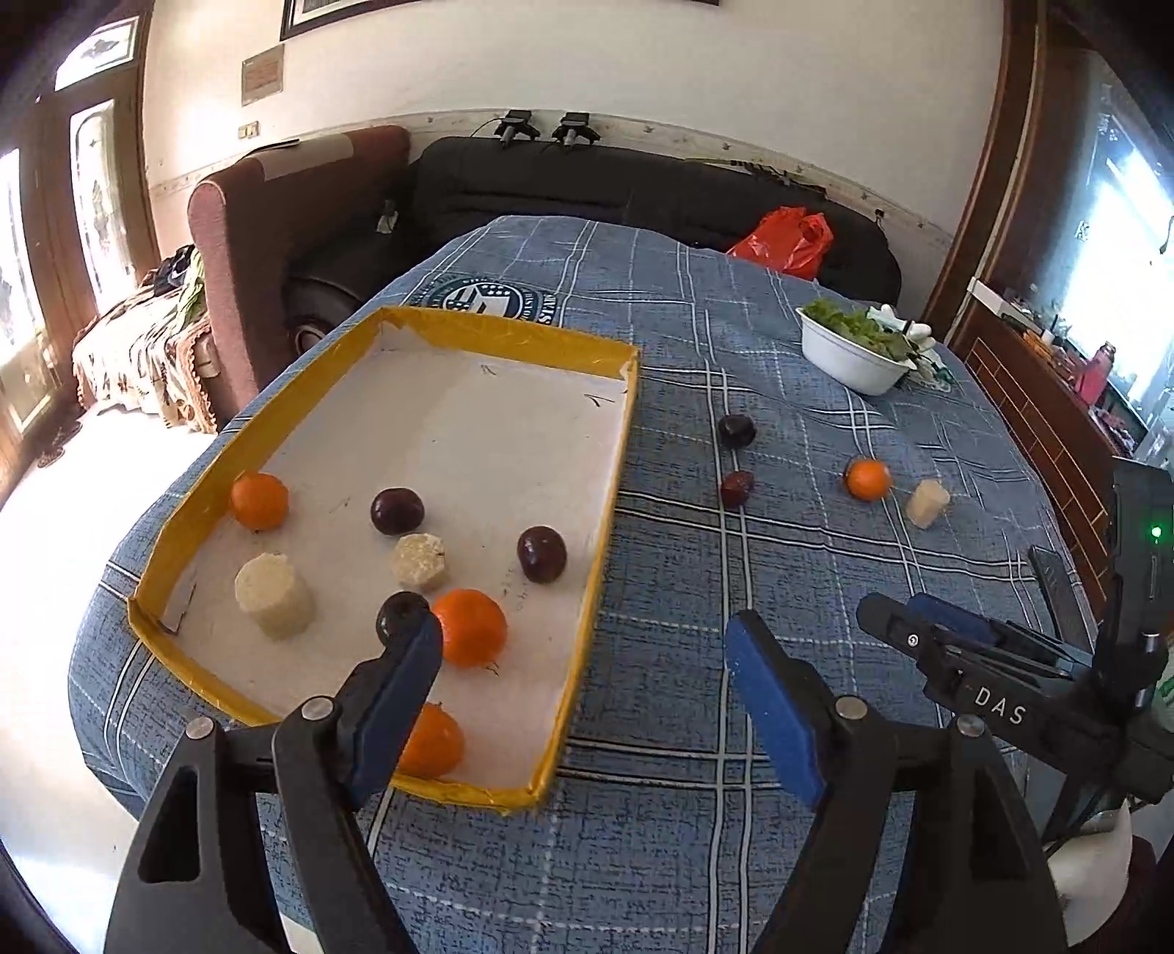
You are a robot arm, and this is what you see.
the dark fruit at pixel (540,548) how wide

2.4 centimetres.

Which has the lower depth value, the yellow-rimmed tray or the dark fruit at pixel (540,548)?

The dark fruit.

